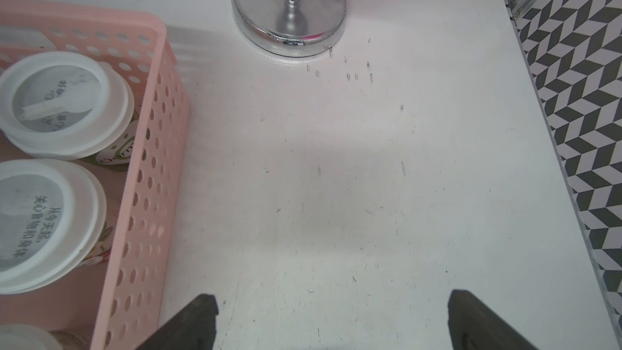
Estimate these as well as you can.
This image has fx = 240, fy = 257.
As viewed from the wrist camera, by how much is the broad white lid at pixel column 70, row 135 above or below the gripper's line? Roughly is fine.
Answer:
Up by 3 cm
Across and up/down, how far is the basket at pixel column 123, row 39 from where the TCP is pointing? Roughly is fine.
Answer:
Left by 16 cm, up by 9 cm
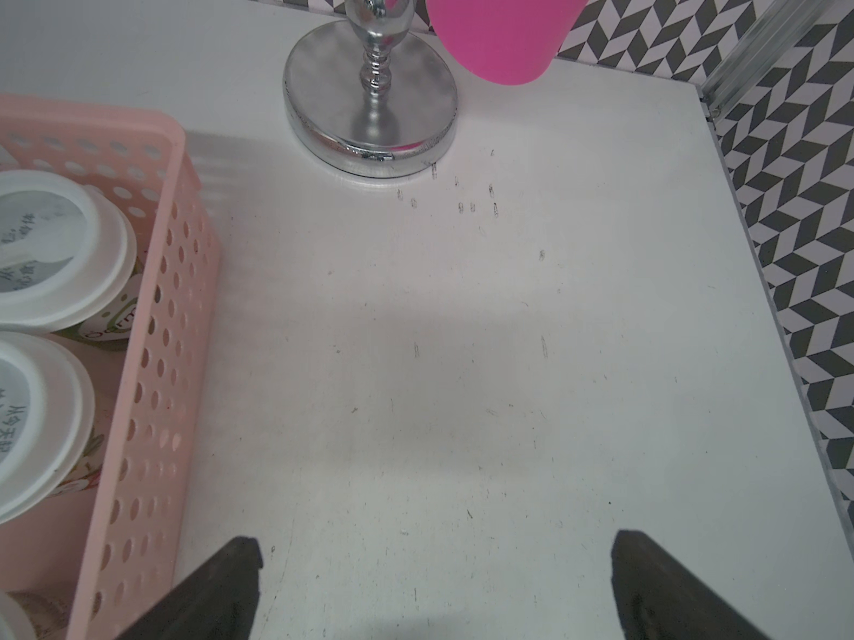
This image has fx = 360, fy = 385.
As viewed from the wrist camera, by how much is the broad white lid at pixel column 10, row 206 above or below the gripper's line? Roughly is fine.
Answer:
Up by 6 cm
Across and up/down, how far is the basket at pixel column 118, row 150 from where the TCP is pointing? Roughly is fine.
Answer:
Left by 16 cm, up by 9 cm
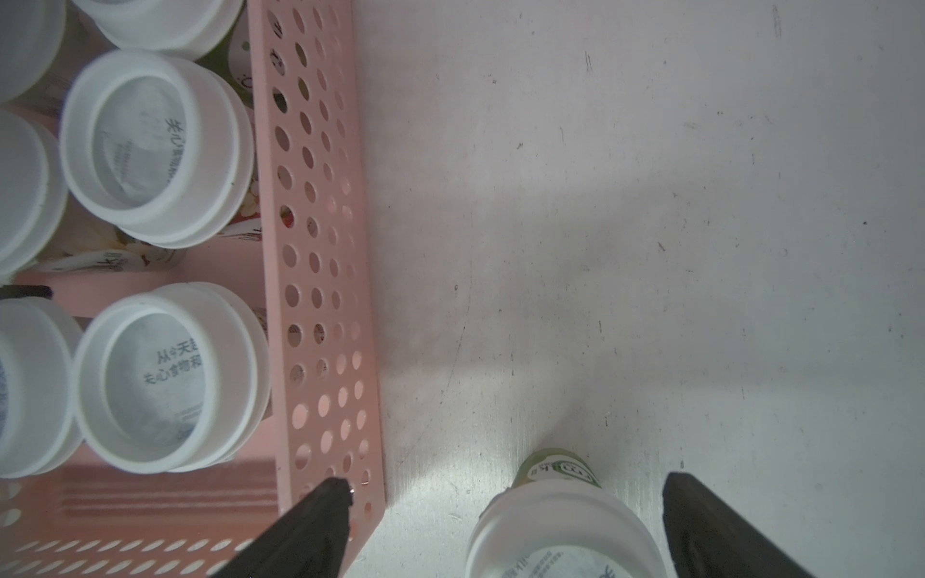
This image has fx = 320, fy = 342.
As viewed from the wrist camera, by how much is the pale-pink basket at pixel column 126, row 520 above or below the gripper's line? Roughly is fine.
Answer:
Down by 12 cm
